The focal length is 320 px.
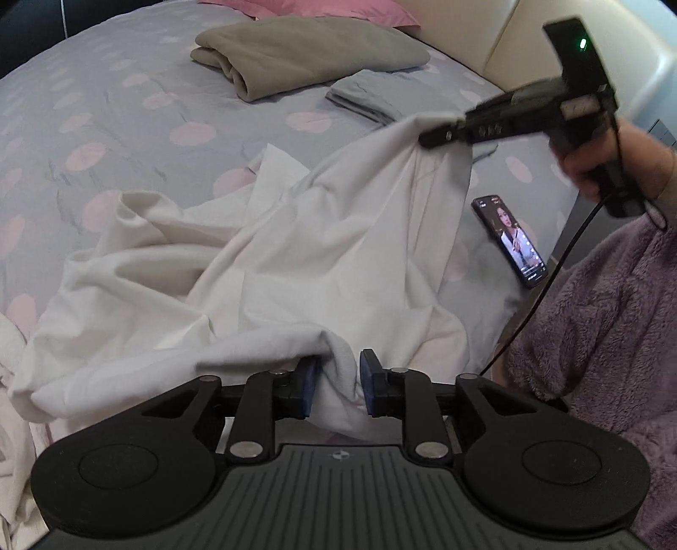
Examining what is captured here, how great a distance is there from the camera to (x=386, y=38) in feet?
1.965

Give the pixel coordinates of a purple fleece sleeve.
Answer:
[610,315]

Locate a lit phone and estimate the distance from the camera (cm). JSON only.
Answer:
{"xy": [512, 241], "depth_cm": 41.5}

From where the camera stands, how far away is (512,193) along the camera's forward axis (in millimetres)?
484

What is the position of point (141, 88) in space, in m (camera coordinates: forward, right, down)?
(0.448, -0.401, -0.391)

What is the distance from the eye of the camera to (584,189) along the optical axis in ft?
0.682

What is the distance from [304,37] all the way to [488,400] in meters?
0.685

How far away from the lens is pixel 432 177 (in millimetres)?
274

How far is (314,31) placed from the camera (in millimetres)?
520

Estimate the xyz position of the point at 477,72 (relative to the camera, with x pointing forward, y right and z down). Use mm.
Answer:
(789, 444, -684)

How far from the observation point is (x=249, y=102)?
0.460 meters

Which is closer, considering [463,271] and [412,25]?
[463,271]

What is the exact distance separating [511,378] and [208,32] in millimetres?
818

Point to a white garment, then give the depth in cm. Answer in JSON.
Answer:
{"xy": [296, 254], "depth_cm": 22.5}

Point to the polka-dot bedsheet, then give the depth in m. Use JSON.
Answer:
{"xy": [127, 106], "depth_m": 0.415}

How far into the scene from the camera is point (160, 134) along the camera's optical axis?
0.390 metres

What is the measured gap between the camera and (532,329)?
34.0cm

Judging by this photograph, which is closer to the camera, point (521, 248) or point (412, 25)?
point (521, 248)

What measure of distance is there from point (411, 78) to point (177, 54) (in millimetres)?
561

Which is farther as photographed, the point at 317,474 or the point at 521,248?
the point at 521,248

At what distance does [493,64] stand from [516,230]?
71.2 cm
